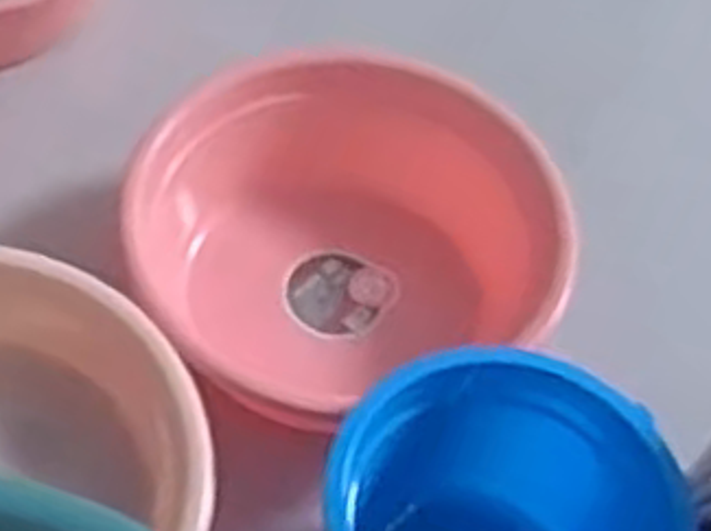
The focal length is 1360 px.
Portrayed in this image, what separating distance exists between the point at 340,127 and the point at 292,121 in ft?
0.12

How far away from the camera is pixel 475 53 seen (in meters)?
2.13

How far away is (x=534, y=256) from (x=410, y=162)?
117 mm

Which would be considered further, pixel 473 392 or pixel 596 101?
pixel 596 101

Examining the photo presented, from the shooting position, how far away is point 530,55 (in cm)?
228.3

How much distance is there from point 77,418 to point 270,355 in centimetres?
15.4

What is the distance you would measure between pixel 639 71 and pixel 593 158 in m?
0.16

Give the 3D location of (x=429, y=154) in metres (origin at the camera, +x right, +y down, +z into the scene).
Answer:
(0.054, -0.082, 1.007)

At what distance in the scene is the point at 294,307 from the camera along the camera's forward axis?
100.8 cm

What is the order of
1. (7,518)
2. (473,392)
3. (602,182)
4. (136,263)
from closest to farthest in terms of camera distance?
1. (7,518)
2. (473,392)
3. (136,263)
4. (602,182)

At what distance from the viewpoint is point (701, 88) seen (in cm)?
222.9

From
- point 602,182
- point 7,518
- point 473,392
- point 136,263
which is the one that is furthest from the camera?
point 602,182

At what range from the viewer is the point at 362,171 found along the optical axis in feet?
3.35

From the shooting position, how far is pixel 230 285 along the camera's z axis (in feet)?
3.31

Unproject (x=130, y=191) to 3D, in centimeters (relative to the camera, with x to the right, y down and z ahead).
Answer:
(-15.6, -5.1, 92.9)

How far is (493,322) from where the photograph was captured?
0.99 metres

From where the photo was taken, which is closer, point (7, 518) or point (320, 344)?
point (7, 518)

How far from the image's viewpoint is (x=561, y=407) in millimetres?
822

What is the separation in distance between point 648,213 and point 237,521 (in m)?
1.33

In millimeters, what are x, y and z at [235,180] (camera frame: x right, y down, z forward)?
(-92, -65, 1038)

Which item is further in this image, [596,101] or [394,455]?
[596,101]

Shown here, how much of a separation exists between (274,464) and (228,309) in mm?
126

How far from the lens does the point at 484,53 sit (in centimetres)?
213.9
